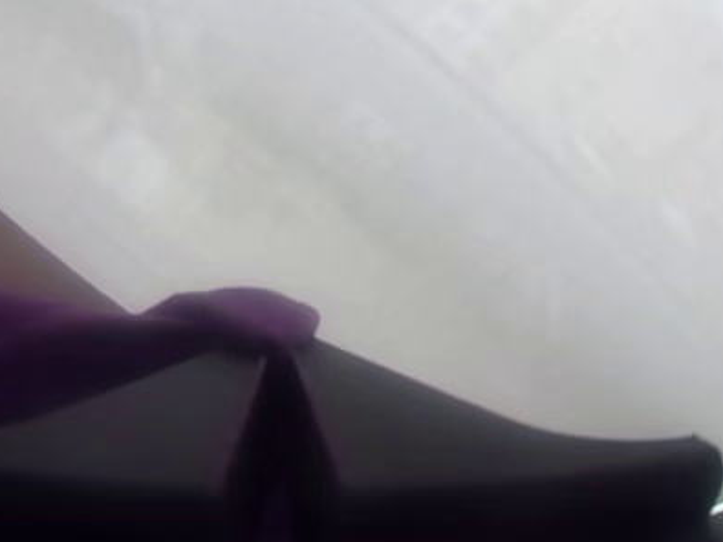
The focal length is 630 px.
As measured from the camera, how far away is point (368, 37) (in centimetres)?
53.2

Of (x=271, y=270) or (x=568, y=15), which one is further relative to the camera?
(x=271, y=270)

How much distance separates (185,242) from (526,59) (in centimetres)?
40.8

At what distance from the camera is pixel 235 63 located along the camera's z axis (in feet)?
1.81

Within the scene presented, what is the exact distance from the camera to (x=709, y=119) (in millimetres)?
495

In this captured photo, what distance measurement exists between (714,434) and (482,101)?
1.770 ft

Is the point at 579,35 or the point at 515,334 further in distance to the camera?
the point at 515,334

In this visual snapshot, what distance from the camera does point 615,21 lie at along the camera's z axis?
18.63 inches

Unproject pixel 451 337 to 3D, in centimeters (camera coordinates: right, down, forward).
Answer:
(10.2, 7.7, 70.8)

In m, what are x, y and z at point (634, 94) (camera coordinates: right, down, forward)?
(0.247, -0.148, 0.509)

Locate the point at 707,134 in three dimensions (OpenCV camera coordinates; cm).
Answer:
(32.0, -11.2, 50.4)

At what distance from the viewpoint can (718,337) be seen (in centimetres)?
63.3

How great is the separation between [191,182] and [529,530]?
0.63 m

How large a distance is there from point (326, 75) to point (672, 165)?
0.34 meters

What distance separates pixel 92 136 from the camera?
2.014ft

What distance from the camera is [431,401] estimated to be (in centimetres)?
6.5

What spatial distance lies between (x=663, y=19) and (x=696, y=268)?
26.4cm

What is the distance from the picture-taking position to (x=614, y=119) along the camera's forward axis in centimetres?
53.1

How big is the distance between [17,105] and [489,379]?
0.63 m

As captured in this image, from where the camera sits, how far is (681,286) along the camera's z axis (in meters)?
0.61

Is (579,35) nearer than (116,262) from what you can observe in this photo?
Yes
